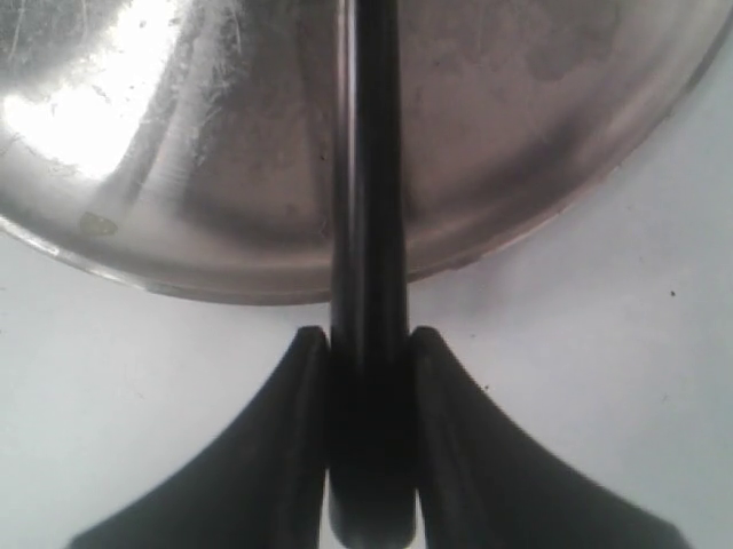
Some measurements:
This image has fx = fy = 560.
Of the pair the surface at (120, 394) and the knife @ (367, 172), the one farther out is the surface at (120, 394).
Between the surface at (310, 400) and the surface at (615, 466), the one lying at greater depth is the surface at (615, 466).
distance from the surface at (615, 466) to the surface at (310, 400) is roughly 0.121 meters
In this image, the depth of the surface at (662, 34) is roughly 0.163 meters.
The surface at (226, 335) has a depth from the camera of 0.182 meters.
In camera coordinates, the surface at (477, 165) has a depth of 0.167 meters.
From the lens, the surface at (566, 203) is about 0.168 meters away.
